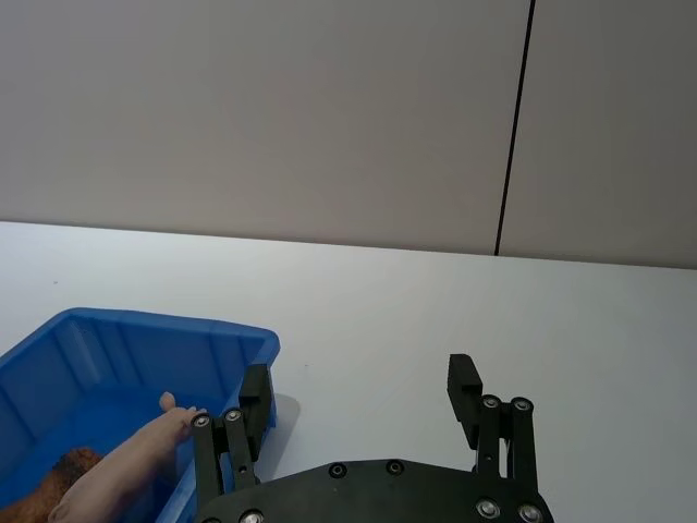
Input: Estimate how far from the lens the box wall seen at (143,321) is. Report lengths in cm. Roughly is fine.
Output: I'd say 31 centimeters.
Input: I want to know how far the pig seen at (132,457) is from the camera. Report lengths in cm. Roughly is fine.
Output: Its depth is about 23 centimeters.
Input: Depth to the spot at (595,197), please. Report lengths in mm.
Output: 465 millimeters or so.
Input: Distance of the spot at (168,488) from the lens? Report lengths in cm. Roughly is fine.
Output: Depth: 26 centimeters.
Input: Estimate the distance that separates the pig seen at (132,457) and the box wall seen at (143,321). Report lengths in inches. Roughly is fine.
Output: Best guess: 4 inches.
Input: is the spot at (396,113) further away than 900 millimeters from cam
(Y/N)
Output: N
